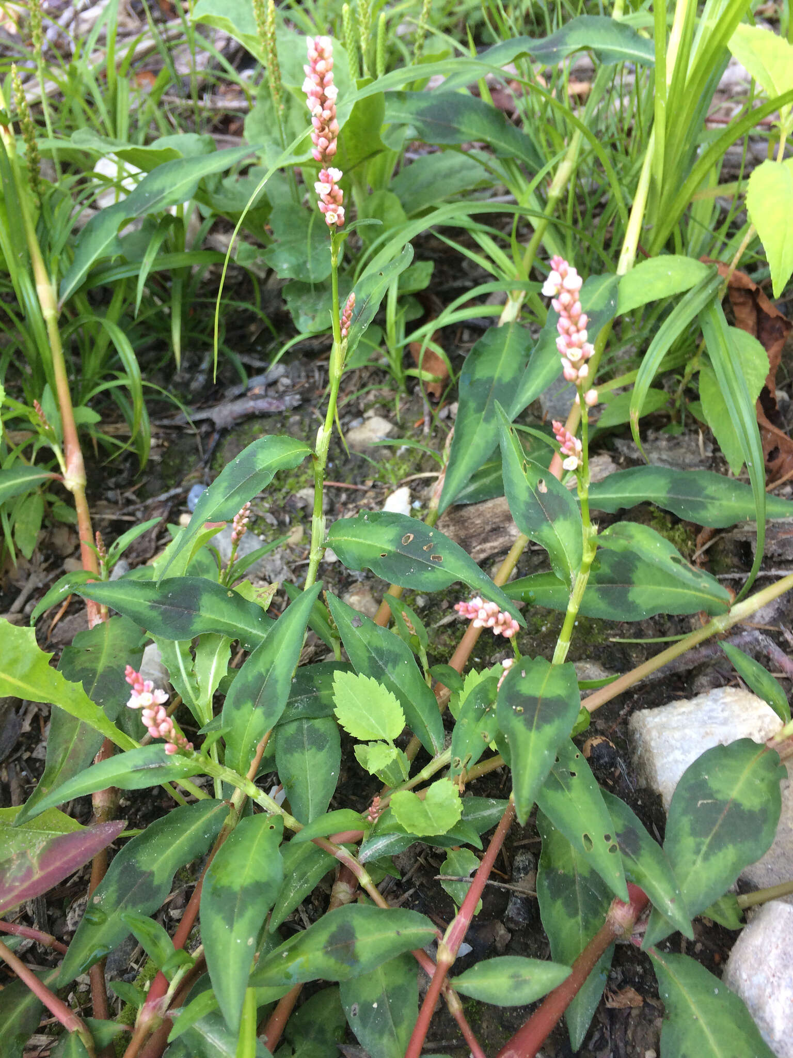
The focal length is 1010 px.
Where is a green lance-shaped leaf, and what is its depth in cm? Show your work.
Position in the image: (737, 411)
Endpoints: (716, 304), (747, 589)
Apparent size = √((747 - 716)² + (589 - 304)²) = 287 px
Physical size ≈ 9.2 cm
Depth = focal length · physical size / apparent size = 1010 · 9.2 / 287 = 32.4 cm
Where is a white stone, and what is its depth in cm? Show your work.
Position in the image: (694, 733)
Endpoints: (633, 760), (764, 702)
Apparent size = √((764 - 633)² + (760 - 702)²) = 143 px
Physical size ≈ 4.6 cm
Depth = focal length · physical size / apparent size = 1010 · 4.6 / 143 = 32.5 cm
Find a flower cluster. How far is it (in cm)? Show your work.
Position in the image: (323, 126)
Endpoints: (317, 37), (332, 226)
Apparent size = √((332 - 317)² + (226 - 37)²) = 190 px
Physical size ≈ 4.7 cm
Depth = focal length · physical size / apparent size = 1010 · 4.7 / 190 = 25.0 cm
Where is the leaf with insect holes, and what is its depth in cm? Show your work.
Position in the image: (410, 556)
Endpoints: (332, 526), (522, 619)
Apparent size = √((522 - 332)² + (619 - 526)²) = 212 px
Physical size ≈ 6.1 cm
Depth = focal length · physical size / apparent size = 1010 · 6.1 / 212 = 29.1 cm
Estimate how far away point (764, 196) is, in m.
0.291
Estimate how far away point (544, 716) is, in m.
0.251
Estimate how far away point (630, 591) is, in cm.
30.3
